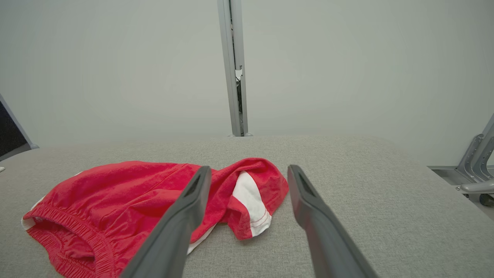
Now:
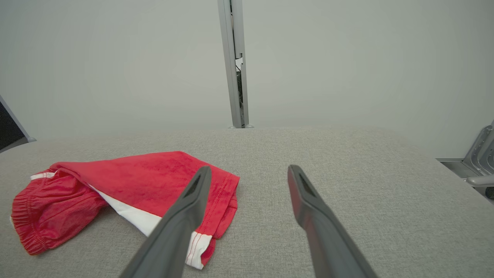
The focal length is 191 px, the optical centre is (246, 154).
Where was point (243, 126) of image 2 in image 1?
[242, 134]
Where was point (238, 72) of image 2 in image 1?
[238, 82]
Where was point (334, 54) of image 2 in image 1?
[329, 66]
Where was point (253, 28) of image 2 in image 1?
[252, 42]
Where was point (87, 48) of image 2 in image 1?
[93, 58]
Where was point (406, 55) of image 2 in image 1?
[398, 67]
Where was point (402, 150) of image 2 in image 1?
[393, 157]
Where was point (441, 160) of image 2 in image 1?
[434, 168]
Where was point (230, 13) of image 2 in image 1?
[231, 24]
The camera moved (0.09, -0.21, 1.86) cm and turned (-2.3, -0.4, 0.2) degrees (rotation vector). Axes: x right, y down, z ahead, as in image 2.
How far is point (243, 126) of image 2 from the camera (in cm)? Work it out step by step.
Same point in image 1: (242, 134)
Lens distortion: small
With the camera's turn undone = (242, 134) rotated by (2.3, 0.4, -0.2) degrees = (243, 126)
Disparity in x = 243 - 243 = 0 px, too small to triangulate
Estimated depth ≈ 79.7 cm
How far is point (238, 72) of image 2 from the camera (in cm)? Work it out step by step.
Same point in image 1: (238, 82)
Lens distortion: small
With the camera's turn undone = (238, 82) rotated by (2.3, 0.4, -0.2) degrees = (239, 73)
Disparity in x = 239 - 238 = 1 px, too small to triangulate
Estimated depth ≈ 67.6 cm
